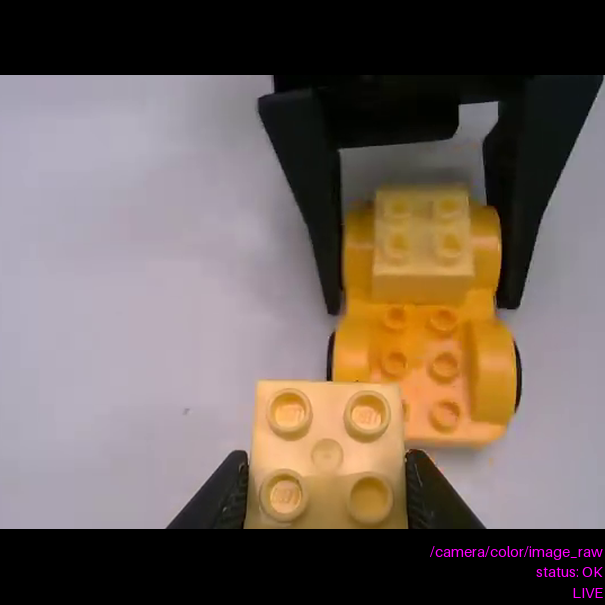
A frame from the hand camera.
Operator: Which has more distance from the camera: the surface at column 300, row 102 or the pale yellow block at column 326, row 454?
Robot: The surface at column 300, row 102 is further.
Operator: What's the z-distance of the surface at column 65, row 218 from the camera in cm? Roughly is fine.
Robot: Around 23 cm.
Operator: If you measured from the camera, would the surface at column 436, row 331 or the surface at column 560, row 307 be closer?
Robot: The surface at column 436, row 331 is closer.
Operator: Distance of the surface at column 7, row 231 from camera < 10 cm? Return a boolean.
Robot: False
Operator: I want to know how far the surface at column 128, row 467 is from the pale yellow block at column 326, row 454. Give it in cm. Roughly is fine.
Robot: It's about 11 cm.
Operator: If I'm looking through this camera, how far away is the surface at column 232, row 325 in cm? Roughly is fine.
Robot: Around 19 cm.
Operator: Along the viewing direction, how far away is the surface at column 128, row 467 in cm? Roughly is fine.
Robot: Depth: 17 cm.
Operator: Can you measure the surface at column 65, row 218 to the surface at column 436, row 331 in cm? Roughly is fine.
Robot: It comes to 20 cm.
